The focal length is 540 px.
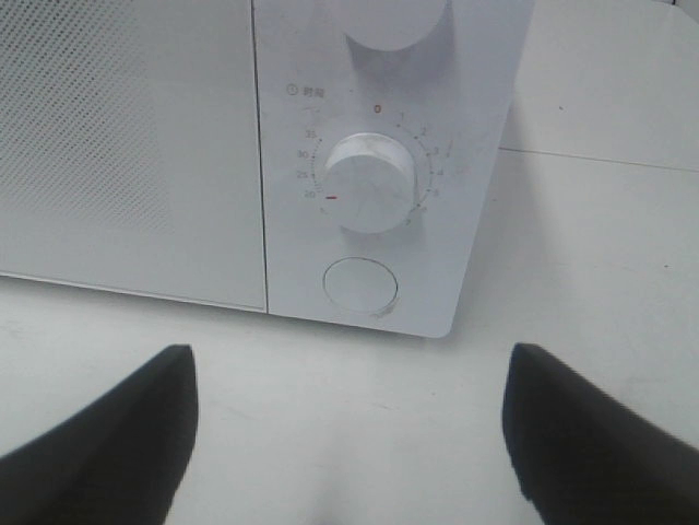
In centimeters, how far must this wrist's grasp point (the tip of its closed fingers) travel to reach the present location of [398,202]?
10.3

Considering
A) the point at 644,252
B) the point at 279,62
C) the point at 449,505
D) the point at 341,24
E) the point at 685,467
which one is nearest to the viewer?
the point at 685,467

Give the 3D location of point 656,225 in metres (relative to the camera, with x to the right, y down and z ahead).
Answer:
(0.229, -0.012, 0.411)

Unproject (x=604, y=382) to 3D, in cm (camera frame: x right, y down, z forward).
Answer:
(13.2, 7.3, 28.6)

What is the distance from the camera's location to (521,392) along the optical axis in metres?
0.110

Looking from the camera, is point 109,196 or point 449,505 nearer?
point 449,505

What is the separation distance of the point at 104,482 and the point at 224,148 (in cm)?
16.9

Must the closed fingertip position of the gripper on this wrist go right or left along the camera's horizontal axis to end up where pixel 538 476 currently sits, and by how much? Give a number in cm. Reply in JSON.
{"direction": "right", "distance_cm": 3.5}

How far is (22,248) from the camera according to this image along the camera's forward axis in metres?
0.280

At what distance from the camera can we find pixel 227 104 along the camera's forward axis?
216 millimetres

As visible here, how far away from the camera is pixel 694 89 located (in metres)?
0.656

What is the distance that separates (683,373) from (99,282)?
31.4 cm

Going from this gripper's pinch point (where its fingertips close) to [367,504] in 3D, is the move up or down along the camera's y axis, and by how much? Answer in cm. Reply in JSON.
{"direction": "down", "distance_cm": 7.6}

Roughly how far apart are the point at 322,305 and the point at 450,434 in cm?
8.5

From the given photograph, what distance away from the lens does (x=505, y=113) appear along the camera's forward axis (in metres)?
0.202

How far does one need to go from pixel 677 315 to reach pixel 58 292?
0.362 metres

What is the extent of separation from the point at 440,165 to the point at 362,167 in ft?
0.113

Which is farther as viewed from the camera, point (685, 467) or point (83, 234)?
point (83, 234)

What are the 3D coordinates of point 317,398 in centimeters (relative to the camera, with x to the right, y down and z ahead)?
(-1.6, 7.5, 26.4)

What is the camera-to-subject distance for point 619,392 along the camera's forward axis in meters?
0.282

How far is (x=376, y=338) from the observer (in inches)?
11.71

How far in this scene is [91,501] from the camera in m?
0.073

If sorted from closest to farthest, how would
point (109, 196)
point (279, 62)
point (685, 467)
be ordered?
point (685, 467) → point (279, 62) → point (109, 196)

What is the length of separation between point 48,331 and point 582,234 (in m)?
0.345

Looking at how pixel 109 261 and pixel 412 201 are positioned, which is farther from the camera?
pixel 109 261

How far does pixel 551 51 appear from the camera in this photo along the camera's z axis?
72.3 cm

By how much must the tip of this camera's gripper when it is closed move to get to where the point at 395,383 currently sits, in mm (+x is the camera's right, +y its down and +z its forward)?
(23, 40, 154)
